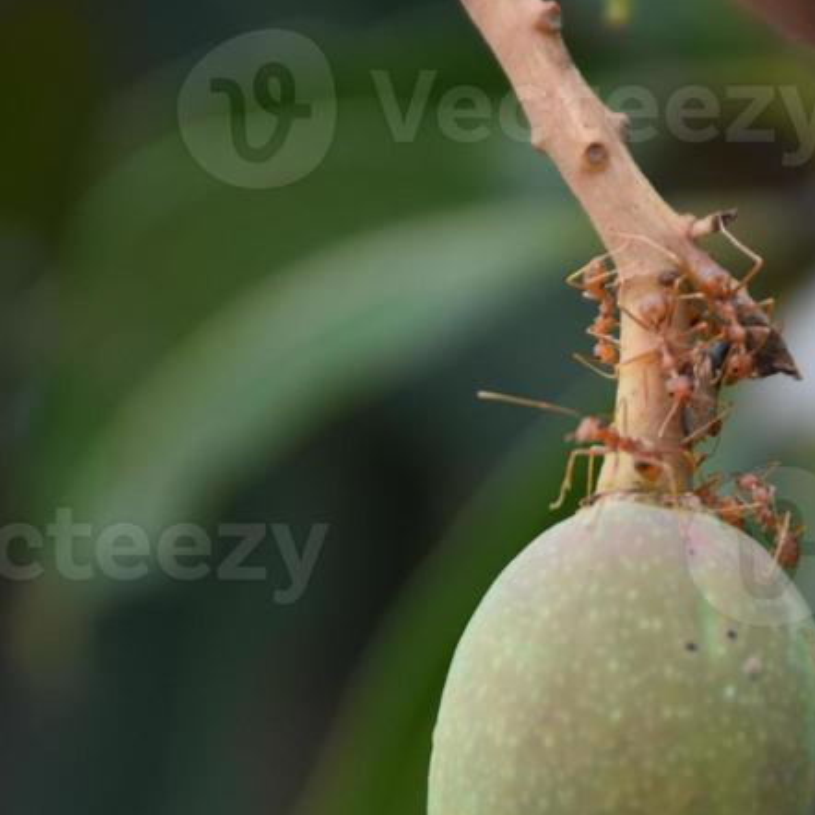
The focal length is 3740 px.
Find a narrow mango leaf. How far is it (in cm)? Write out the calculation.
Location: (310, 353)
Opposite edges: (67, 500), (561, 205)
Span in the image = √((561 - 67)² + (500 - 205)²) = 575 px
Actual span ≈ 8.3 cm
Depth = focal length · actual span / span in the image = 3740 · 8.3 / 575 = 54.0 cm
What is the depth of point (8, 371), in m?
0.636
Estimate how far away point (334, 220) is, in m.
0.564
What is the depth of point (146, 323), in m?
0.556
